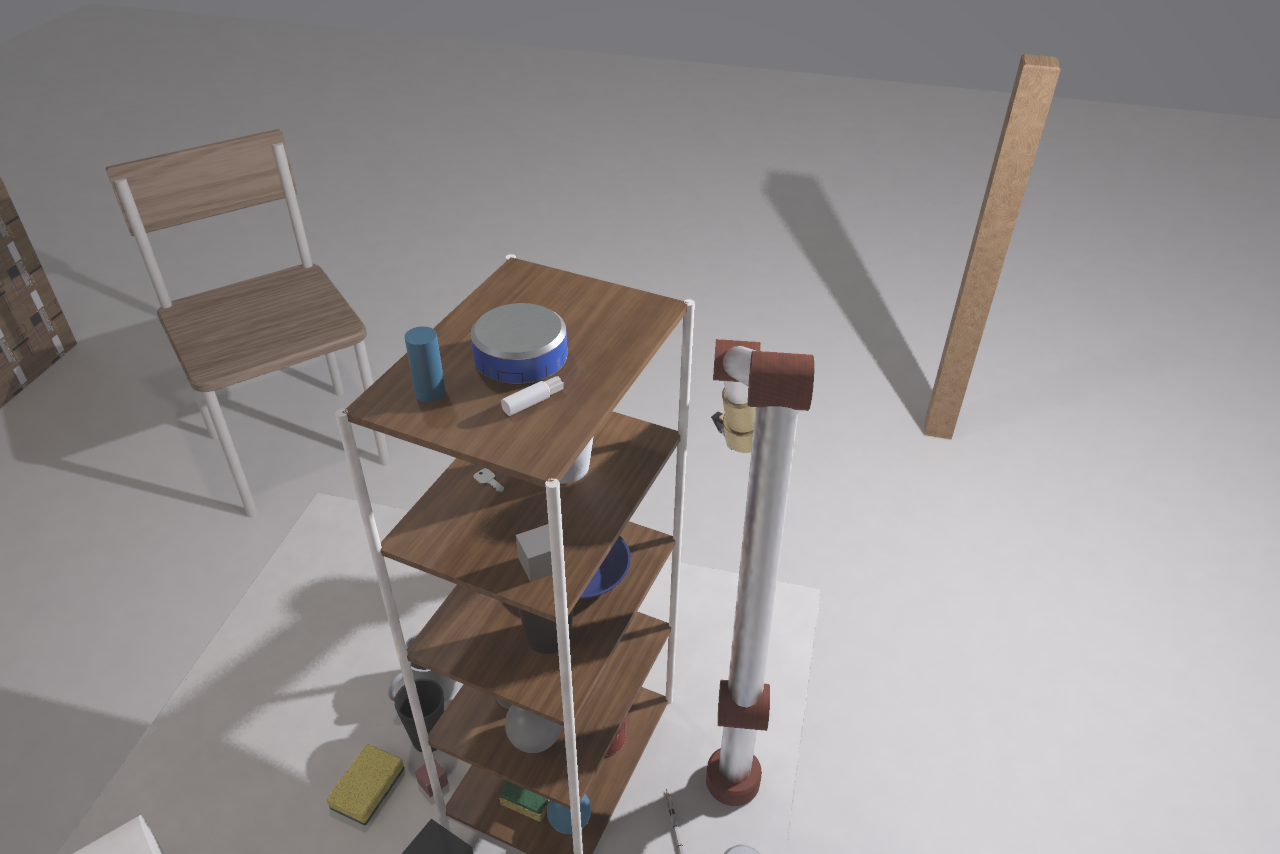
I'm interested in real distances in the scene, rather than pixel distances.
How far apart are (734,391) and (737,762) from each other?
1.605ft

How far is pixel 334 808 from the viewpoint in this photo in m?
1.258

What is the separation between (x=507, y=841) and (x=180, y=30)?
5.680 meters

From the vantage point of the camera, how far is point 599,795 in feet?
4.189

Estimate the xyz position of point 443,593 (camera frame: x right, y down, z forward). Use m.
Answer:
(-0.317, 0.269, 1.545)

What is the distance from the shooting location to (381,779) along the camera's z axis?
4.177 ft

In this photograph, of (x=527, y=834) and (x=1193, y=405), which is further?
(x=1193, y=405)

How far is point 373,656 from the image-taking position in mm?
1452

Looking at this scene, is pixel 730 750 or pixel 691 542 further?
pixel 691 542

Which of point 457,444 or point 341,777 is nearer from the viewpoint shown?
point 457,444

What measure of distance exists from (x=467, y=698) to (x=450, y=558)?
350 millimetres

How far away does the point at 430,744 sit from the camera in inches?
45.17

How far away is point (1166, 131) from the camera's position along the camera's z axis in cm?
455.5

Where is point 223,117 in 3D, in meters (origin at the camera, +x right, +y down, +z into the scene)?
(-1.994, -1.482, 4.579)

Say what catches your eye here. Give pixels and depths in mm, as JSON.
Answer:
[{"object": "plug", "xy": [531, 395], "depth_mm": 814}, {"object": "sponge", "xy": [365, 784], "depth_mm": 1267}]

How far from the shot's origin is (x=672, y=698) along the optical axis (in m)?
1.389

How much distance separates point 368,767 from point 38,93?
15.973 feet

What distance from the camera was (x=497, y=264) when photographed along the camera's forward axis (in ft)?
11.755
